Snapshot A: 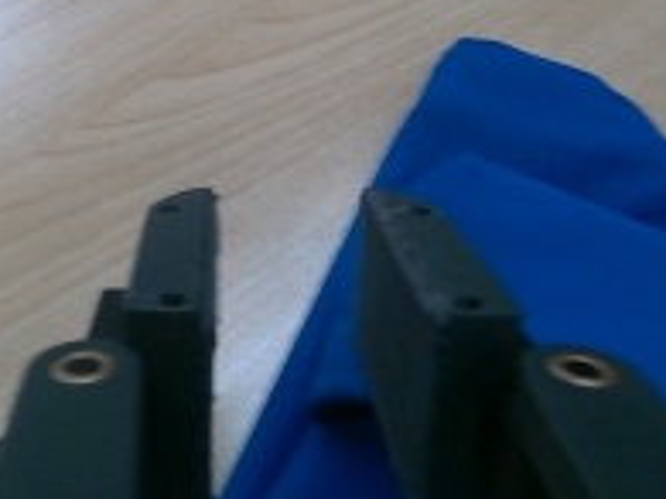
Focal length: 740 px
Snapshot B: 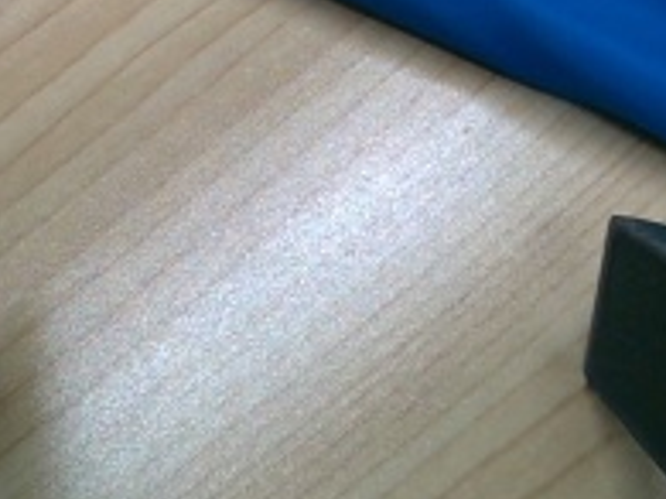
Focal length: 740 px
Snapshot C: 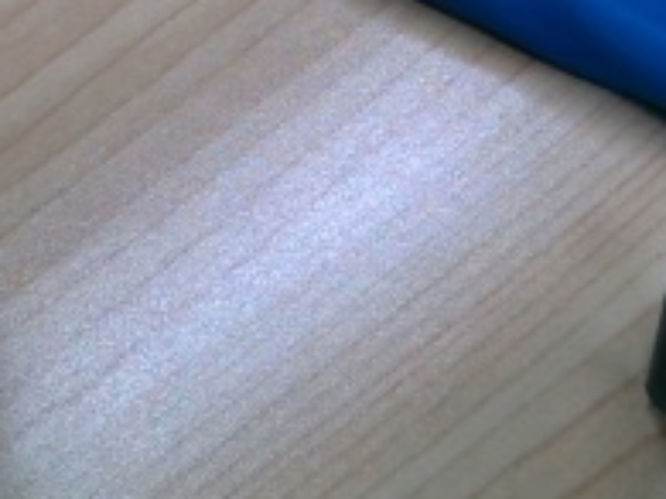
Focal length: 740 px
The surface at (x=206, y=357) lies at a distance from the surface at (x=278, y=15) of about 2 in.
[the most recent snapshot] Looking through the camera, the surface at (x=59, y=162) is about 4 in away.
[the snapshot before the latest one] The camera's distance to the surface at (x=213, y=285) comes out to 4 in.
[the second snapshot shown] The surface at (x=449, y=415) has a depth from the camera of 4 in.
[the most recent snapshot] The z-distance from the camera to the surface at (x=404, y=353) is 4 in.
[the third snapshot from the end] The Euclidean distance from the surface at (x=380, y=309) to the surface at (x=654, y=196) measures 3 in.
